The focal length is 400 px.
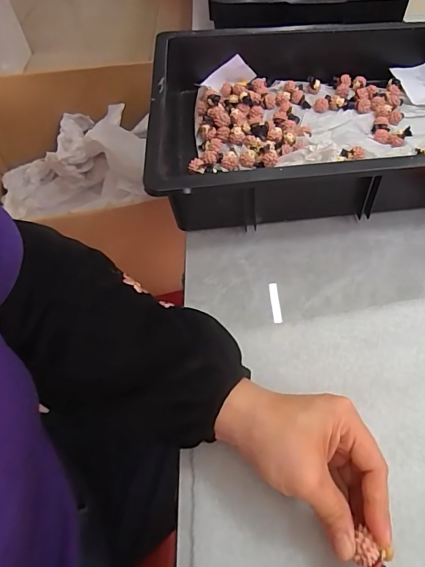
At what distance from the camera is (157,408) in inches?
11.99

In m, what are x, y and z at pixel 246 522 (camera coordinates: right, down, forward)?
(0.028, 0.155, 0.314)

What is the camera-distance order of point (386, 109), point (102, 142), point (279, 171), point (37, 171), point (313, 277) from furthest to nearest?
point (37, 171), point (102, 142), point (386, 109), point (313, 277), point (279, 171)

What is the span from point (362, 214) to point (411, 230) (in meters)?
0.06

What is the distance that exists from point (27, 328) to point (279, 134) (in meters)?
0.36

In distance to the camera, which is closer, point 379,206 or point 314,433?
point 314,433

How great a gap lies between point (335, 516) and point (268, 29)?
55.9cm

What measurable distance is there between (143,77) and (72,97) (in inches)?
5.89

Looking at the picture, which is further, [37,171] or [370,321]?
[37,171]

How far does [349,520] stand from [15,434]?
0.20 metres

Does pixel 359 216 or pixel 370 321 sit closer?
pixel 370 321

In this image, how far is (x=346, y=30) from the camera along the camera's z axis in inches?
20.21

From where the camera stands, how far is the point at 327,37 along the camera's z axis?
1.701 feet

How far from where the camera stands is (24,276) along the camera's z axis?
1.057ft

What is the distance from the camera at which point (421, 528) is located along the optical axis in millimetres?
301

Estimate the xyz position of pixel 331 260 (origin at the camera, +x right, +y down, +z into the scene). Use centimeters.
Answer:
(12.8, -2.7, 41.9)

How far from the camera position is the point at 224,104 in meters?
0.53

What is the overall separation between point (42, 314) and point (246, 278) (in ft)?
0.60

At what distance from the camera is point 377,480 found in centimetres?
26.9

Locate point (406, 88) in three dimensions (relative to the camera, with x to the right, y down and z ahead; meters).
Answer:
(0.302, -0.300, 0.540)

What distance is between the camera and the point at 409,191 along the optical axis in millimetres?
424

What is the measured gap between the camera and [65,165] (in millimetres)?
755

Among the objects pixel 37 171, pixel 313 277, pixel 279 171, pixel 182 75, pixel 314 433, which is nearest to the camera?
pixel 314 433
